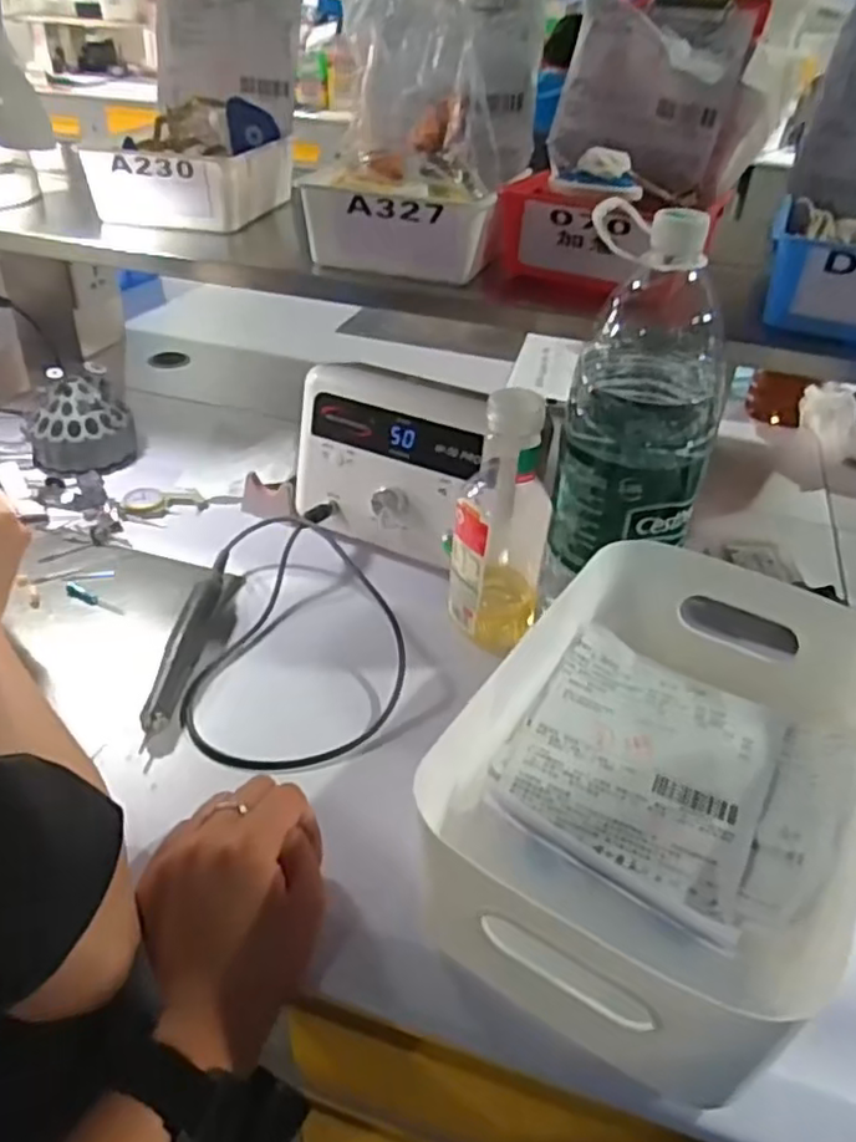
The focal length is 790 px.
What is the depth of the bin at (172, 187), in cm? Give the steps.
Edge pixels: (90, 195), (291, 184)
Physical size ≈ 19.0 cm
Apparent size = √((291 - 90)² + (195 - 184)²) = 201 px
Depth = focal length × physical size / apparent size = 790 × 19.0 / 201 = 74.7 cm
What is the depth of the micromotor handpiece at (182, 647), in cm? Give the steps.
Edge pixels: (227, 576), (142, 746)
Physical size ≈ 14.8 cm
Apparent size = √((227 - 142)² + (746 - 576)²) = 190 px
Depth = focal length × physical size / apparent size = 790 × 14.8 / 190 = 61.5 cm
